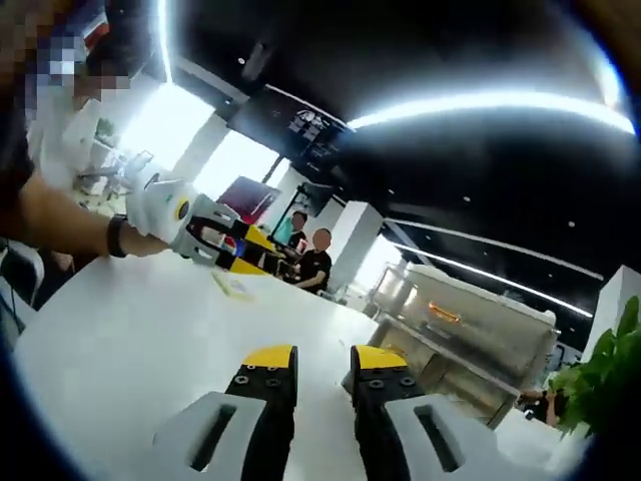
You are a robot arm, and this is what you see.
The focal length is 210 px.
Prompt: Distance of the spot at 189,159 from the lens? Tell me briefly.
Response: It's 3.27 metres away.

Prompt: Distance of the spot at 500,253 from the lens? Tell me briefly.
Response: It's 2.48 metres away.

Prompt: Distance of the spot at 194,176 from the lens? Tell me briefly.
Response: It's 3.42 metres away.

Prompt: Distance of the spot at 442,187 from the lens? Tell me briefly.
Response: It's 2.47 metres away.

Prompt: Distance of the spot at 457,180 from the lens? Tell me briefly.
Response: It's 2.18 metres away.

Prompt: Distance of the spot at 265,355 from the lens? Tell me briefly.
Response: It's 0.09 metres away.

